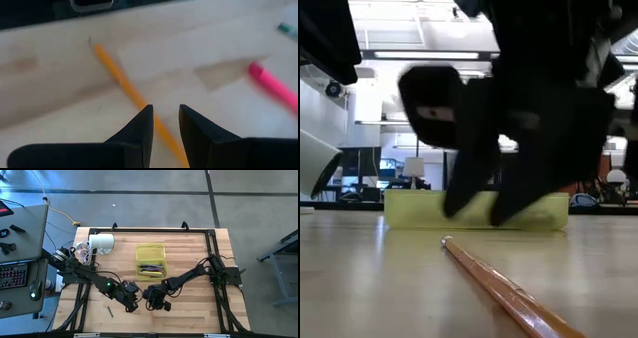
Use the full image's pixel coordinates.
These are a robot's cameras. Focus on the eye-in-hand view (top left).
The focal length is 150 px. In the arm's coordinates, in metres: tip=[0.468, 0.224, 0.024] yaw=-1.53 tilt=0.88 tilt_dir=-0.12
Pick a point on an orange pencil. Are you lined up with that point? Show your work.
Orange pencil: pixel (125, 86)
Where the gripper would land if lowered vertically: (157, 120)
Offset right in the image ≈ -0.030 m
Offset up in the image ≈ 0.030 m
Image right, in the arm's axes = (cos(yaw), sin(yaw)) = (cos(-1.53), sin(-1.53)) = (0.041, -0.999)
Image up, in the arm's axes = (-sin(yaw), cos(yaw)) = (0.999, 0.041)
Move = offset right * image right + offset up * image up = -0.030 * (0.041, -0.999) + 0.030 * (0.999, 0.041) = (0.029, 0.031) m
Target = tip + move = (0.468, 0.224) + (0.029, 0.031) = (0.497, 0.255) m
Length of the move = sqrt(0.029^2 + 0.031^2) = 0.042 m
Lined up (within 0.02 m)? 0.042 >= 0.02, so no
